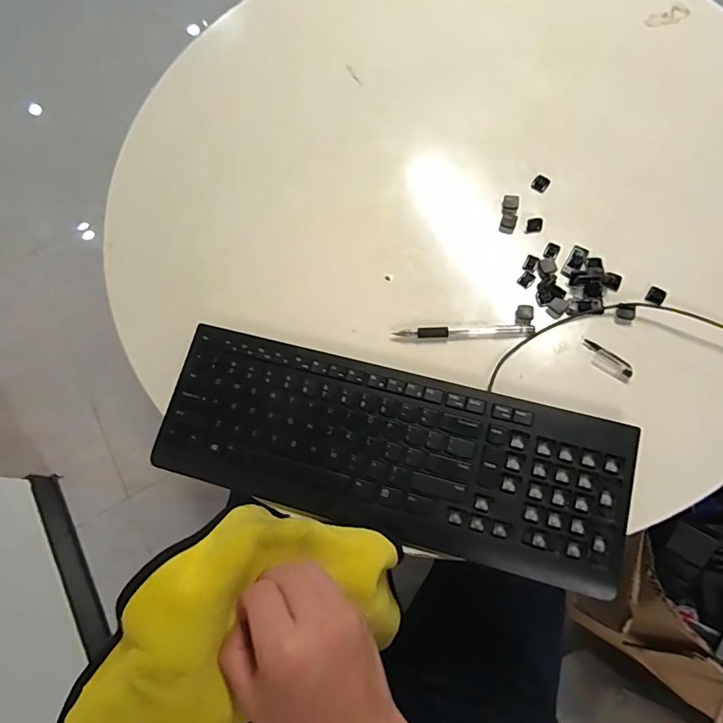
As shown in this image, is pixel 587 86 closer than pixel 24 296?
Yes

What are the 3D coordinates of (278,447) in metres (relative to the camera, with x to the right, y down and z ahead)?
(-0.076, 0.079, 0.454)

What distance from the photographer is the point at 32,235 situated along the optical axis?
1.406m

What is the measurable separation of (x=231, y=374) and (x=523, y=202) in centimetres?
35.0

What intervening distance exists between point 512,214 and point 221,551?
1.380ft

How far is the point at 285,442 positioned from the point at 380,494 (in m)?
0.098

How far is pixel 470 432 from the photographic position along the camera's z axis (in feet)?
1.448

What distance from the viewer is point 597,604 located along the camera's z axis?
2.360ft

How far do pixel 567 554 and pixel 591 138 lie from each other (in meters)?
0.447

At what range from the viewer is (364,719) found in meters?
0.290

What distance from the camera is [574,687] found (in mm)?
936

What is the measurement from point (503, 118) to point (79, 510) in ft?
3.996

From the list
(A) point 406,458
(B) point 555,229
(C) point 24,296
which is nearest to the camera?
(A) point 406,458

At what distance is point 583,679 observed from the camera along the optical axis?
0.934m

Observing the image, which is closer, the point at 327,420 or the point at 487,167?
the point at 327,420

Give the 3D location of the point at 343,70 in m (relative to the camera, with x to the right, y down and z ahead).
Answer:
(-0.022, -0.358, 0.611)

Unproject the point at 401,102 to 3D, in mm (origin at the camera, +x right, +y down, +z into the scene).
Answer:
(47, -309, 593)

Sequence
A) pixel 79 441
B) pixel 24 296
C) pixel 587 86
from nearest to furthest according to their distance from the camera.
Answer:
pixel 587 86
pixel 79 441
pixel 24 296

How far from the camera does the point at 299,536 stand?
1.257 feet

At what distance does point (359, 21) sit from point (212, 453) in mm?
570

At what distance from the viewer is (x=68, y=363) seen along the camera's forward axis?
1300 mm

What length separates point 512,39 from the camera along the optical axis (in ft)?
2.050

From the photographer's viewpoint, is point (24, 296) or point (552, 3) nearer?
point (552, 3)
